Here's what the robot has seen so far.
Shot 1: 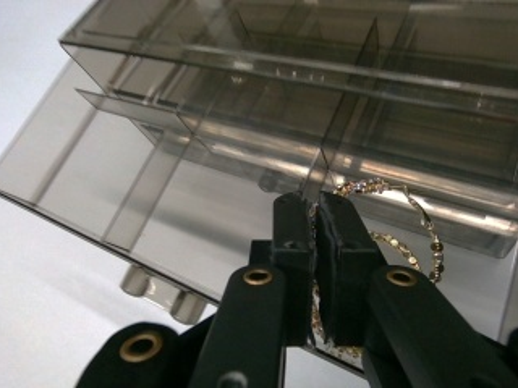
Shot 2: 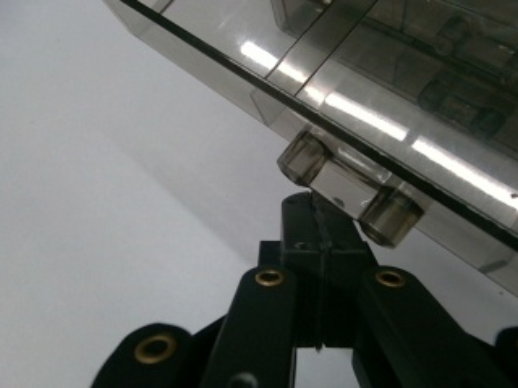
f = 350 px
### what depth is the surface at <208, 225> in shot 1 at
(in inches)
I'd say 9.1 inches.

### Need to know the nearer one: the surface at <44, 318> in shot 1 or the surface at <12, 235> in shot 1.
Should be the surface at <44, 318> in shot 1.

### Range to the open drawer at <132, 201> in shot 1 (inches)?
About 10.3 inches from the camera.

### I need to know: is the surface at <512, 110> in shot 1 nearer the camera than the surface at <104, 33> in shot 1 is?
yes

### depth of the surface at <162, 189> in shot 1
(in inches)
About 10.1 inches from the camera.

